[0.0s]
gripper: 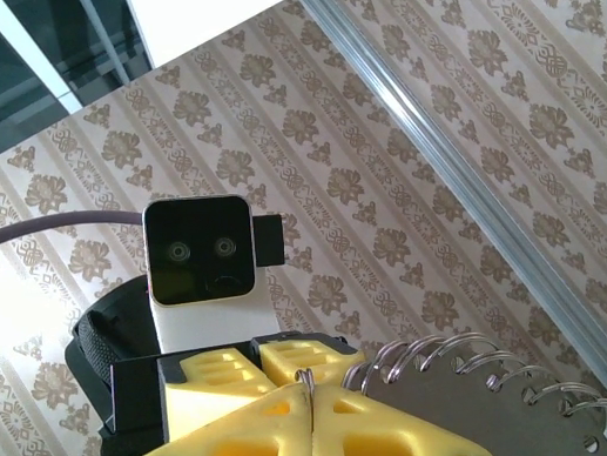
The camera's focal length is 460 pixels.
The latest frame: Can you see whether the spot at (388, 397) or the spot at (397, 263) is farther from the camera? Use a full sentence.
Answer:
Comparing the spot at (397, 263) and the spot at (388, 397), the more distant object is the spot at (397, 263).
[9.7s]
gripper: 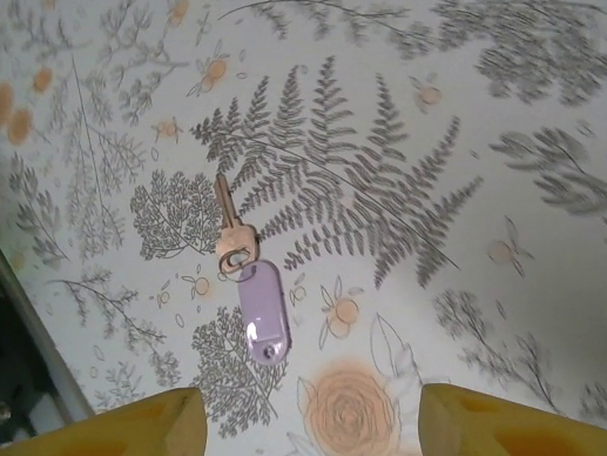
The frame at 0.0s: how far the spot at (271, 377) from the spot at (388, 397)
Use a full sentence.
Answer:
Measured in 3D, the distance from the spot at (271, 377) to the spot at (388, 397) is 38 mm.
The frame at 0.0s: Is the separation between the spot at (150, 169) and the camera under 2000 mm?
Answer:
Yes
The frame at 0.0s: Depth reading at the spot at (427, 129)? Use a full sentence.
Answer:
The camera sees the spot at (427, 129) at a depth of 824 mm.
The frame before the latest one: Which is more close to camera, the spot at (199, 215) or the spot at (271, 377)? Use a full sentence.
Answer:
Of the spot at (271, 377) and the spot at (199, 215), the one nearer the lens is the spot at (271, 377).
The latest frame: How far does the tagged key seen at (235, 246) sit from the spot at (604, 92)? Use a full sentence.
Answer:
In the real scene, the spot at (604, 92) and the tagged key seen at (235, 246) are separated by 169 mm, point to point.
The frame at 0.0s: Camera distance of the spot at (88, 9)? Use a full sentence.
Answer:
The distance between the lens and the spot at (88, 9) is 2577 mm.
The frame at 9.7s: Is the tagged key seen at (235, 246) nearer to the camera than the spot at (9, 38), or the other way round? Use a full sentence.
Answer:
Of the two, the spot at (9, 38) and the tagged key seen at (235, 246), the one nearest the camera is the tagged key seen at (235, 246).
